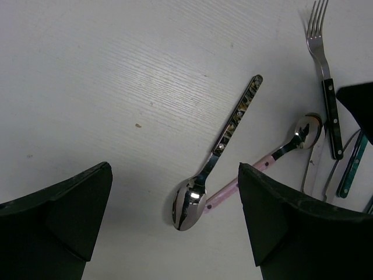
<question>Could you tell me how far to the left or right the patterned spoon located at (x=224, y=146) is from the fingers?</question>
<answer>Right by 5.7 centimetres.</answer>
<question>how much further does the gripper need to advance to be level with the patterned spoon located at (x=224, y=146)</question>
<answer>9.2 centimetres.</answer>
